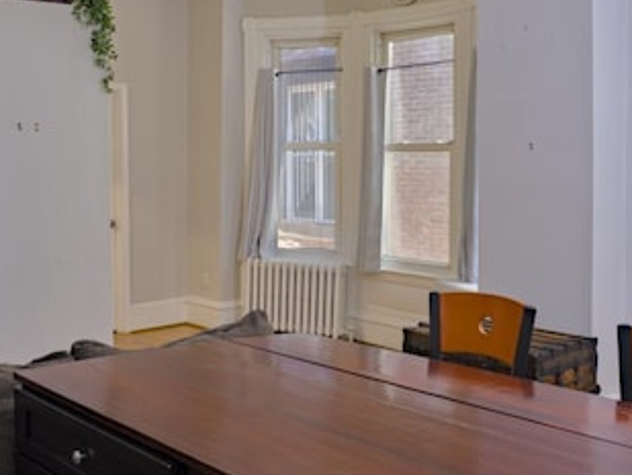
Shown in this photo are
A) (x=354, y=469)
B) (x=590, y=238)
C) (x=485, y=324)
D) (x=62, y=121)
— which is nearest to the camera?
(x=354, y=469)

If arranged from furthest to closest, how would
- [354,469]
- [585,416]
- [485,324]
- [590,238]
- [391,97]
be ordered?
[391,97], [590,238], [485,324], [585,416], [354,469]

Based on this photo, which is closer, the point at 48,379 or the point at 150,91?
the point at 48,379

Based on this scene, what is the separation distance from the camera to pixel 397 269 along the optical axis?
6681 millimetres

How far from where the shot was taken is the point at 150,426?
1.74 meters

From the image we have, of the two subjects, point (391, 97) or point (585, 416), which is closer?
point (585, 416)

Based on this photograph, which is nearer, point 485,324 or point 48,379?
point 48,379

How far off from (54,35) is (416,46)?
2.51 m

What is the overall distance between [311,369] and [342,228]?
15.4 feet

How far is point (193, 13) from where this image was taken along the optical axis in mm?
7398

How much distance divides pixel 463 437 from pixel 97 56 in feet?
14.5

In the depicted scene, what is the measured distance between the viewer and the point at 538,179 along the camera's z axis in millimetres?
4658

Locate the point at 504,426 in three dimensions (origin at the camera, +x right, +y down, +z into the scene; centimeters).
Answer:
(36, 36, 178)

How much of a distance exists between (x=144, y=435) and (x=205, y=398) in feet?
0.91

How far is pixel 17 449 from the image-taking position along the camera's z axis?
2.18 metres

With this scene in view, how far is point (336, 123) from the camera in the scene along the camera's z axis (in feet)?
22.8

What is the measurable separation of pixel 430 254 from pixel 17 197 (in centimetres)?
286

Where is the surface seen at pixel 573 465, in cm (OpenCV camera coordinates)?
(42, 38, 155)

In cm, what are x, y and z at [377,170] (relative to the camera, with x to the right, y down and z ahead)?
(43, -47, 661)

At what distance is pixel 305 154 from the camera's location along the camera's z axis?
281 inches

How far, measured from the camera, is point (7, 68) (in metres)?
5.15

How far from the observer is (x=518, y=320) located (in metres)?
2.66

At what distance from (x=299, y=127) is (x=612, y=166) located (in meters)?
3.08
